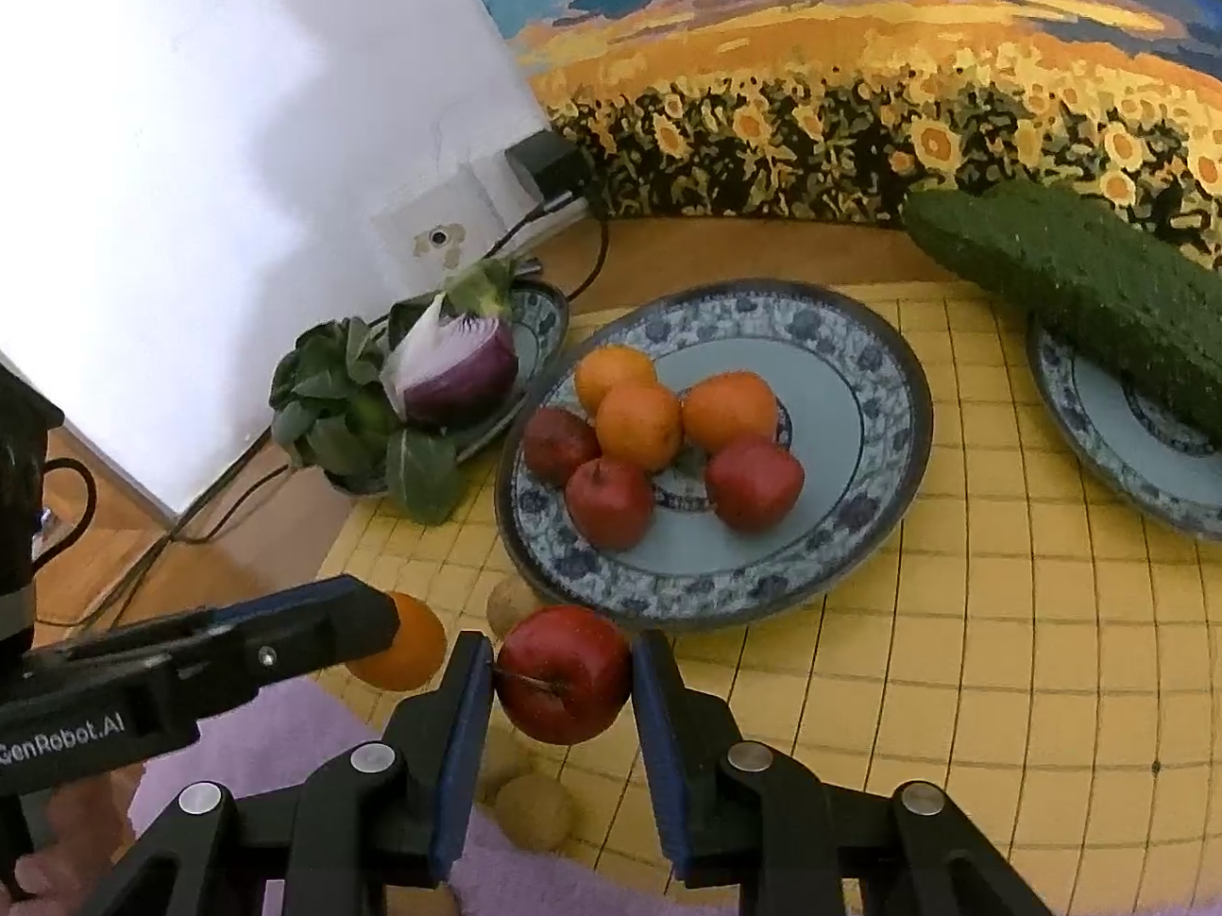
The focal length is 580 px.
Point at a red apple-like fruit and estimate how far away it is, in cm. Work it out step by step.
Pixel: (561, 667)
Edge pixels: (562, 605), (562, 744)
Span in the image = 744 − 605 = 139 px
True span ≈ 2.9 cm
Depth = focal length × true span / span in the image = 580 × 2.9 / 139 = 12.1 cm
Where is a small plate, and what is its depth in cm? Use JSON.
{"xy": [844, 377], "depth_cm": 21.0}
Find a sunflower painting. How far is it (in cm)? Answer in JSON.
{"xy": [828, 41], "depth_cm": 19.9}
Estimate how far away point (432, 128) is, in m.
0.363
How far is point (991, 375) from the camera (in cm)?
18.3
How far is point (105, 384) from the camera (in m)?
0.382
